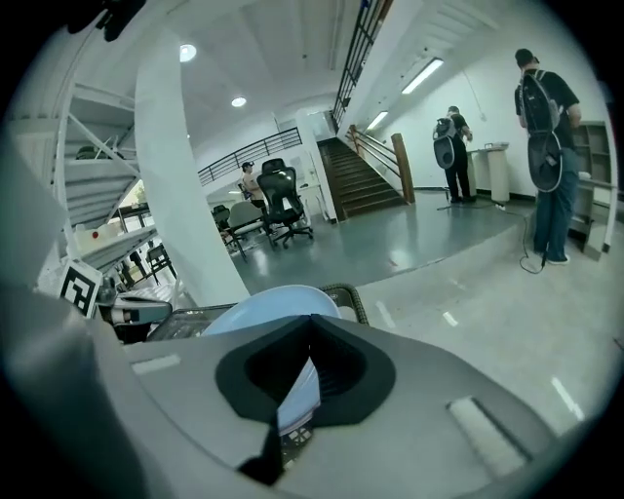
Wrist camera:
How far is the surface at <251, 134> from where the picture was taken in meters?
5.03 metres
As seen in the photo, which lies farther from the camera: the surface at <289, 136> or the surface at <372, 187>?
The surface at <289, 136>
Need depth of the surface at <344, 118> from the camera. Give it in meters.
3.53 metres
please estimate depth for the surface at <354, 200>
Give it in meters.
2.68 metres
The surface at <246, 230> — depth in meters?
1.91 metres
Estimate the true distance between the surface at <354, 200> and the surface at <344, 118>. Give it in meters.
3.02 metres
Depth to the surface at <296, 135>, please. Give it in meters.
5.20 metres
